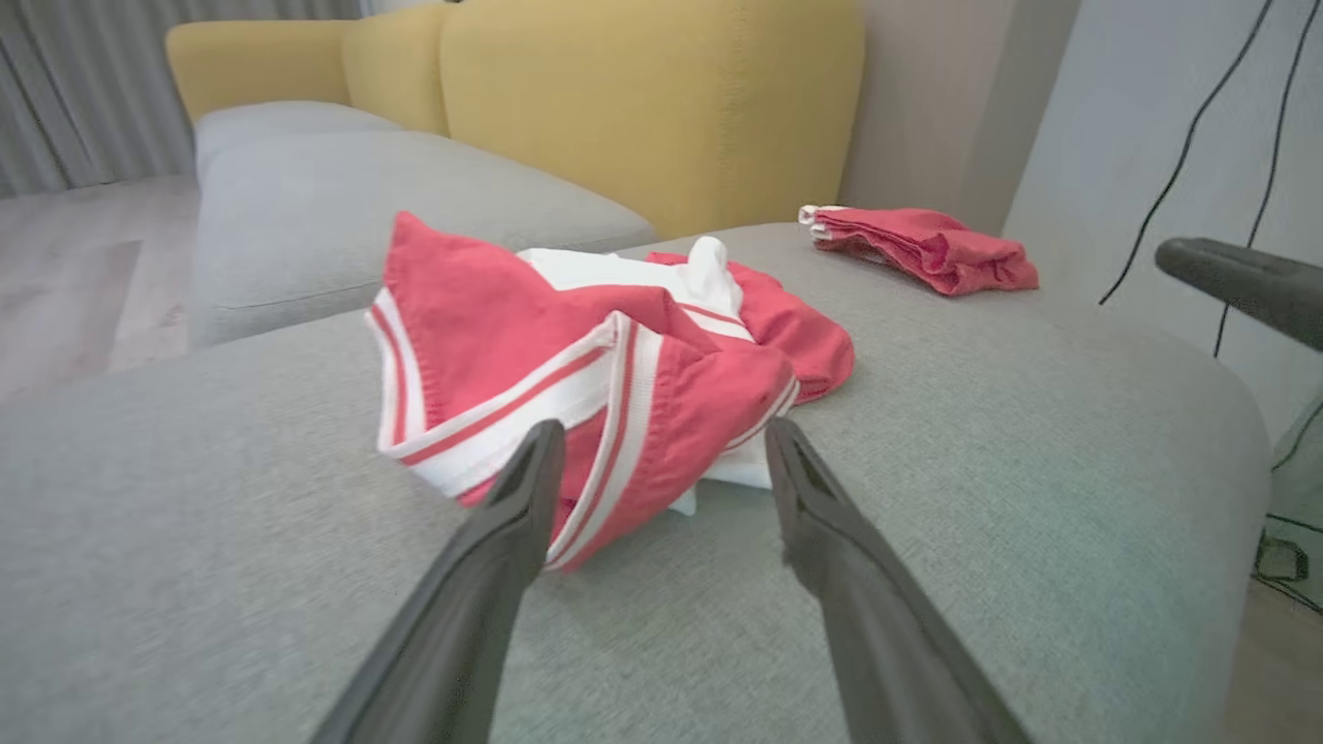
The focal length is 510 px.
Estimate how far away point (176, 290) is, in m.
1.256
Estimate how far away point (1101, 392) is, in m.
0.310
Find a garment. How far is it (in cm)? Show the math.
Location: (512, 352)
Endpoints: (383, 356), (713, 461)
Apparent span = sqrt((713 - 383)^2 + (461 - 356)^2) = 346 px
Actual span: about 12.3 cm
Depth = focal length * actual span / apparent span = 510 * 12.3 / 346 = 18.1 cm
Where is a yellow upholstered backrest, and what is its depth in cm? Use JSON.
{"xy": [673, 101], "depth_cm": 72.3}
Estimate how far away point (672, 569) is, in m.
0.176
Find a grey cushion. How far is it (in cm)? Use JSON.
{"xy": [1040, 440], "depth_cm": 26.1}
